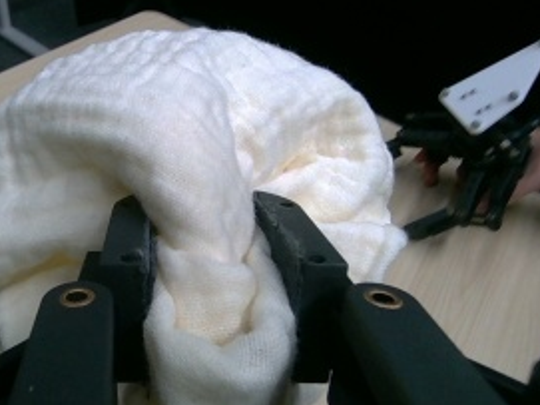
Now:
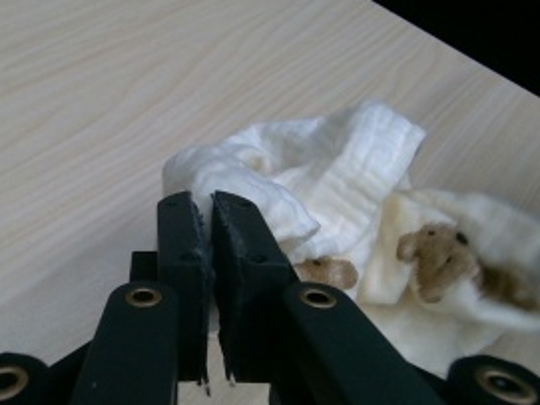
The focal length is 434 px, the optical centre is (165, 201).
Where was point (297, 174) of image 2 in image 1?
hidden
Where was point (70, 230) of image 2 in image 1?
hidden
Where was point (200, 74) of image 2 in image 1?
hidden
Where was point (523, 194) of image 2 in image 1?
[397, 193]
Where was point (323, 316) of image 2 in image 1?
on the gripper
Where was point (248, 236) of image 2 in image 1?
on the gripper
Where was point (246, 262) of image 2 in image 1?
on the gripper
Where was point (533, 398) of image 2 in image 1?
on the gripper
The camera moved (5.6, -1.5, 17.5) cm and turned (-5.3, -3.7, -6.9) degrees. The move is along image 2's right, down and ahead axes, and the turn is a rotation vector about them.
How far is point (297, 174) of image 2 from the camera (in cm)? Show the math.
Match in image 1: hidden, so can't triangulate
Estimated depth ≈ 18.2 cm
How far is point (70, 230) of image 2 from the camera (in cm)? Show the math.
Match in image 1: hidden, so can't triangulate
Estimated depth ≈ 20.7 cm
